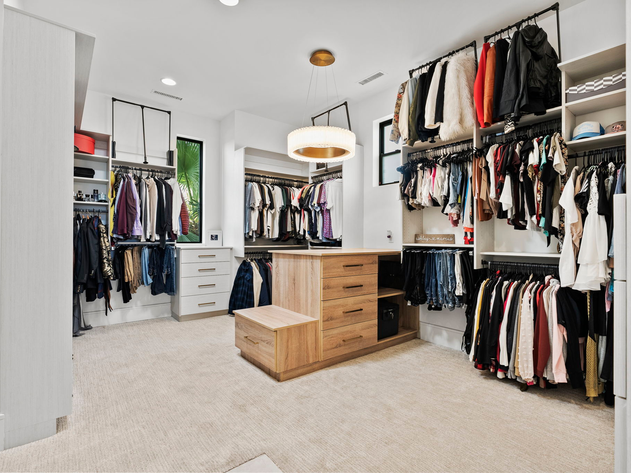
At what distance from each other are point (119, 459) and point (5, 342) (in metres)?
0.76

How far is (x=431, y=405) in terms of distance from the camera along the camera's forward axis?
2104 millimetres

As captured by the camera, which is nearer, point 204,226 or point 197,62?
point 197,62

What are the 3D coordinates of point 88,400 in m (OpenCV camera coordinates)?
(-1.41, 1.03, 2.18)

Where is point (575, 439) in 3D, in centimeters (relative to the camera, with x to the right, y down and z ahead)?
(133, 103, 173)

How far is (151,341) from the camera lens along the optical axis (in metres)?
3.48

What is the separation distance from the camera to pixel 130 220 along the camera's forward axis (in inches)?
157

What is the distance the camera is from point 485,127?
2.68 m

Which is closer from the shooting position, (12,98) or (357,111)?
(12,98)

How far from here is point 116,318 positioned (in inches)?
166

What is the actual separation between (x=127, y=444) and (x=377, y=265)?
2.18 metres

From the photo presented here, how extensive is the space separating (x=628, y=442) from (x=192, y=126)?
16.9ft

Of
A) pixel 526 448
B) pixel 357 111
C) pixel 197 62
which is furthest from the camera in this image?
pixel 357 111

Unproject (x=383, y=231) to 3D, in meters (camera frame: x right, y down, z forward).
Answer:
(0.74, -0.05, 3.76)

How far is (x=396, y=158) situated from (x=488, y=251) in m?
1.45

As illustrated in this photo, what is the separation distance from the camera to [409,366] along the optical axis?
9.09ft

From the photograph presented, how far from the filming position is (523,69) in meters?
2.31

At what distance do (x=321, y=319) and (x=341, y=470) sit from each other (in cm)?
125

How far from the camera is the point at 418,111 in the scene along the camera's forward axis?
9.82 feet

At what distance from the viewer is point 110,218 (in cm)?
388

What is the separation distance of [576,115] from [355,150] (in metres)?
1.89

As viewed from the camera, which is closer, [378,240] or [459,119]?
[459,119]

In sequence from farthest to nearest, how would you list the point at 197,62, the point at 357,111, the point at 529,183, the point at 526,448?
the point at 357,111
the point at 197,62
the point at 529,183
the point at 526,448
